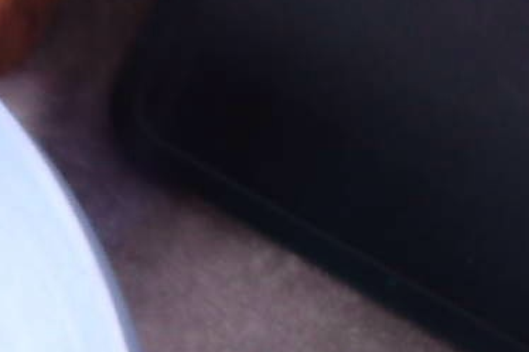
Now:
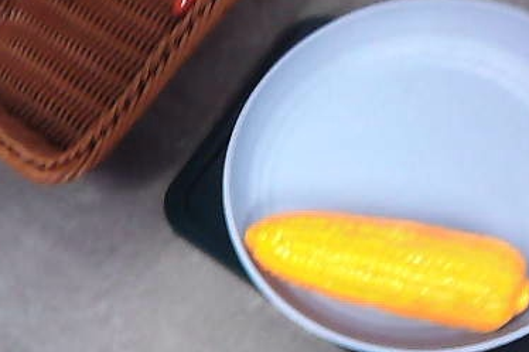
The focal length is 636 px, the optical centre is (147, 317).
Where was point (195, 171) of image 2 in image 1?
[155, 47]
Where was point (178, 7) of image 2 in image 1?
out of view
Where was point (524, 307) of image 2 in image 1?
out of view
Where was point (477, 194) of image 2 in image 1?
out of view
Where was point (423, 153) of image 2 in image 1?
out of view
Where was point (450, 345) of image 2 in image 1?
out of view
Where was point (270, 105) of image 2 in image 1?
out of view
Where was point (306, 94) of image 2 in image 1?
out of view
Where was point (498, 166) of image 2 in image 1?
out of view
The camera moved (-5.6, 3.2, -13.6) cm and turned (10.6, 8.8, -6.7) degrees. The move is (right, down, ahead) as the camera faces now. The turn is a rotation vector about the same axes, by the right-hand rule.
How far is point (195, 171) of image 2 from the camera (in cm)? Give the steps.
Same point in image 1: (155, 47)
Lens distortion: small
Without the rotation = (155, 47) rotated by (-10.6, -8.8, 6.7) degrees = (82, 173)
Shift in x = 82 - 195 = -113 px
Pixels from centre = 82 - 147 = -65 px
Depth = (focal length * move right - pixels from centre * move ahead) / shift = (636 * (-5.6) - (-65) * (-13.6)) / (-113) = (-3561.6 - 884) / (-113) = -4445.6 / (-113) = 39.3 cm
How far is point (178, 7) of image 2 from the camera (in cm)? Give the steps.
Same point in image 1: out of view, so can't triangulate
Depth by eye: about 38.7 cm
